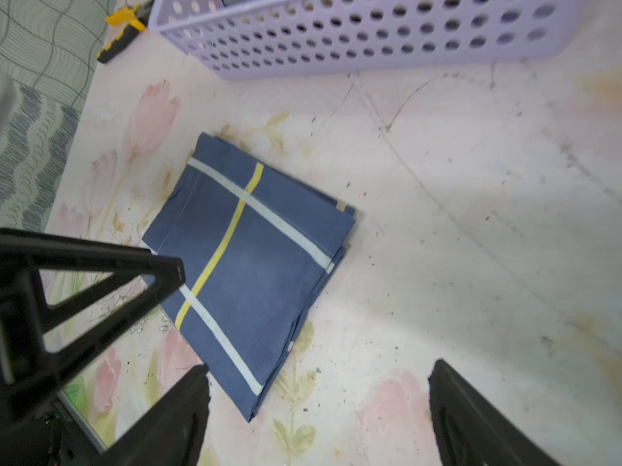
Tell me how far into the scene pixel [371, 180] sits, measured from the camera. A rough figure will do. Answer in a sentence. -> The z-distance from the camera to pixel [371, 180] is 208 mm.
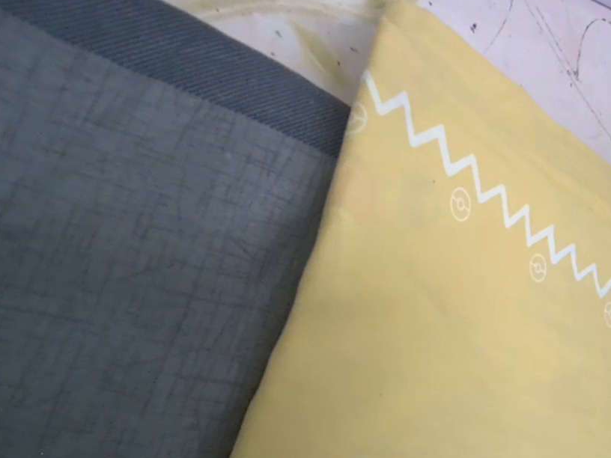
Tell me how far into the scene pixel [32, 75] sits, measured from the camera. A rough figure will do. Answer in a sentence. -> The z-distance from the camera to pixel [32, 75] is 153 mm.
